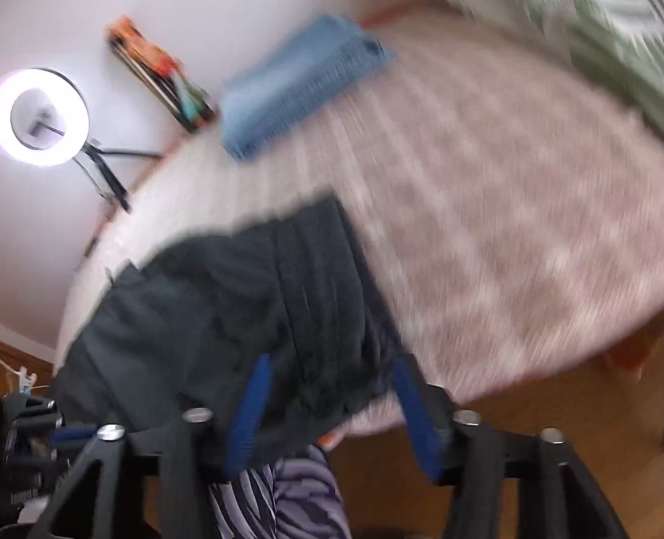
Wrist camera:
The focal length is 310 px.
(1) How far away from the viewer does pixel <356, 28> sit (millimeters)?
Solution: 334 millimeters
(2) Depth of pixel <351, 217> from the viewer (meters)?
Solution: 0.251 meters
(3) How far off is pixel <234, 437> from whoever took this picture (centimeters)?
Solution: 7.2 centimeters
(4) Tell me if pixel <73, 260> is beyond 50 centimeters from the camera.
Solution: Yes
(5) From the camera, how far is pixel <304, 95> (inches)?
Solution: 13.2 inches
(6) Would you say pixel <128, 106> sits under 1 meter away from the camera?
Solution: Yes
